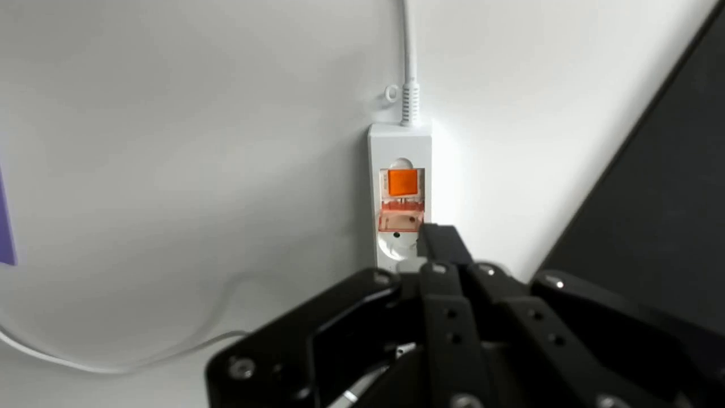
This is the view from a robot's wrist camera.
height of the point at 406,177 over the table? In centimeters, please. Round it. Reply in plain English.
The point at 406,177 is 3 centimeters above the table.
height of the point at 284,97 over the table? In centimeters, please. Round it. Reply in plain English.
Relative to the table, the height of the point at 284,97 is 0 centimeters.
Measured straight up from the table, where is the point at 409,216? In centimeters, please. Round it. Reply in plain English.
Measured up from the table, the point at 409,216 is at 3 centimeters.
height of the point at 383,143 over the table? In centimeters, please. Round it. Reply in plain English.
Relative to the table, the height of the point at 383,143 is 4 centimeters.
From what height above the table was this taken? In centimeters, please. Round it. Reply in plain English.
The lens's height over the table is 32 centimeters.
